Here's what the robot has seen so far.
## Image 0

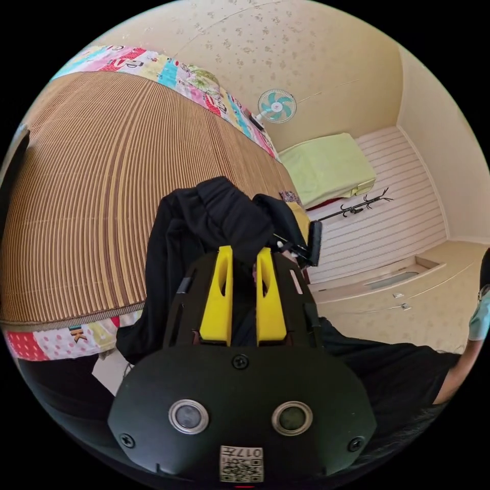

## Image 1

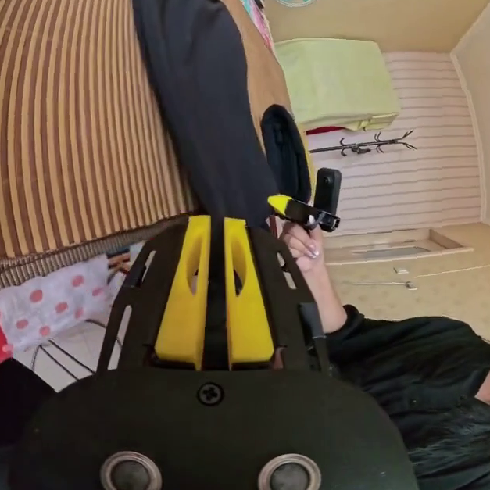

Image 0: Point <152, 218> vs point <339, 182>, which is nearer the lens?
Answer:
point <152, 218>
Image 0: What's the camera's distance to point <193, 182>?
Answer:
~1.0 ft
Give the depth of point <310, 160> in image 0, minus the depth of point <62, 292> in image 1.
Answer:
4.9 ft
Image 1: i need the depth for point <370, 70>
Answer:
~4.8 ft
